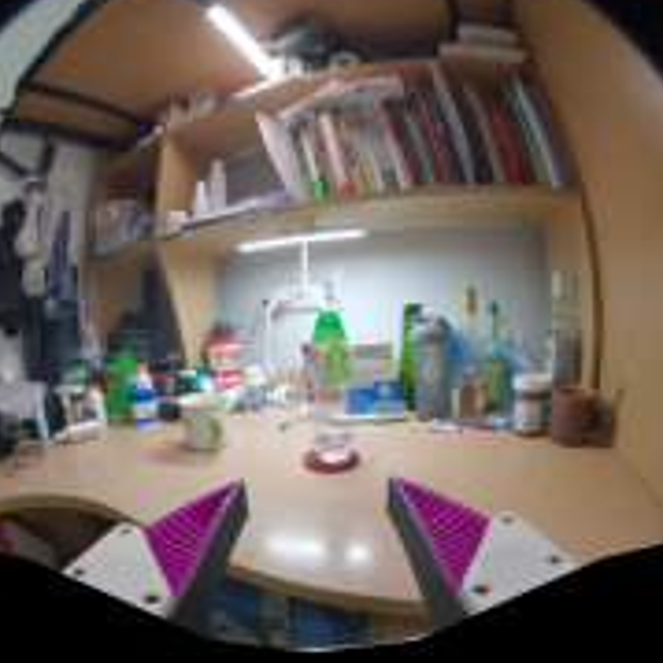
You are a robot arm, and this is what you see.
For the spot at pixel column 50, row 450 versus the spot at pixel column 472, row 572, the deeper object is the spot at pixel column 50, row 450.
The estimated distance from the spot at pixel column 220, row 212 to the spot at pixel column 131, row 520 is 539 mm.
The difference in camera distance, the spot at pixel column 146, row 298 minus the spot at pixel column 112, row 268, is 152 mm.
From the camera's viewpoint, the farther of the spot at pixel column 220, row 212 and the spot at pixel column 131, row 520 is the spot at pixel column 220, row 212.
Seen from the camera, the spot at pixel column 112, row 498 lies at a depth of 327 mm.
